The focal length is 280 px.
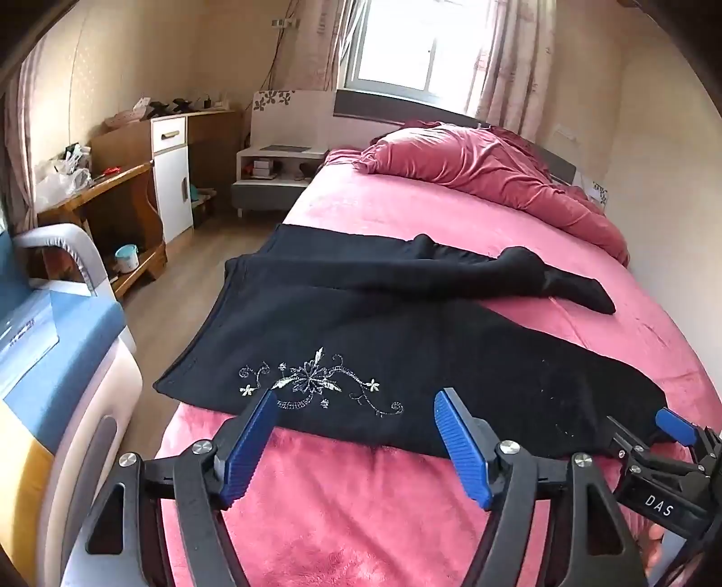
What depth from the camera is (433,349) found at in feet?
1.01

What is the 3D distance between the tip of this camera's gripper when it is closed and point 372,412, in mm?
127

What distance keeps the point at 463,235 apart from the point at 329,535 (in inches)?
25.36

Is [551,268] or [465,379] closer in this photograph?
[465,379]

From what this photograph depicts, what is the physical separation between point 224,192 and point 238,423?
2015mm

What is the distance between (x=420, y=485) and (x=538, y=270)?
0.43 metres

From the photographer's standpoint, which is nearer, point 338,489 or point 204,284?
point 338,489

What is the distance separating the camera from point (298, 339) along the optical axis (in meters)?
0.30

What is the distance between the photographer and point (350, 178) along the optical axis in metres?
0.89

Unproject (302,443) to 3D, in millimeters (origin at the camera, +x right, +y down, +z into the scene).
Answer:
(-46, 112, 224)

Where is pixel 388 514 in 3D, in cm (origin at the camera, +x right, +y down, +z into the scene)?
(2.6, 16.1, 18.4)

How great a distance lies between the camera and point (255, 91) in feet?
4.46

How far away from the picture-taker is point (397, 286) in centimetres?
35.0

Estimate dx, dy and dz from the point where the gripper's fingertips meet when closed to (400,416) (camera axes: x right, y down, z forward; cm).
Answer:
(4.1, 5.9, 11.3)

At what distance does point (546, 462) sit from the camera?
0.07 meters

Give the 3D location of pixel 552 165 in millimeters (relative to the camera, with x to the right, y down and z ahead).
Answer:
(1523, -1152, 1534)

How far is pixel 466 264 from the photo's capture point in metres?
0.38

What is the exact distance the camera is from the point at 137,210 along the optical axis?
86.2cm

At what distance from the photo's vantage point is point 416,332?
0.33m

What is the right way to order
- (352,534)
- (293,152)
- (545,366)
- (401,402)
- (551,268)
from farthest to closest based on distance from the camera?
(293,152) → (551,268) → (545,366) → (401,402) → (352,534)

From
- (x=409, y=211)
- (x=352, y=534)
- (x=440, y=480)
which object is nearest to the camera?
(x=352, y=534)

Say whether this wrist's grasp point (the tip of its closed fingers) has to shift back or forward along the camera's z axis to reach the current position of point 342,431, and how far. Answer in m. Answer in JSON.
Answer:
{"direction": "forward", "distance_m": 0.096}

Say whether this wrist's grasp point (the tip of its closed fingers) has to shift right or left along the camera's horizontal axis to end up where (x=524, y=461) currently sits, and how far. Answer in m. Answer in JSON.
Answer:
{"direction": "right", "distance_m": 0.050}

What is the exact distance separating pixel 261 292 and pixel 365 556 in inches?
12.33

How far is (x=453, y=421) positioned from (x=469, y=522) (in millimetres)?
175

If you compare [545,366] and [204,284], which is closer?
[545,366]

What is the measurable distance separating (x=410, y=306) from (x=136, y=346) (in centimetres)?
94.6
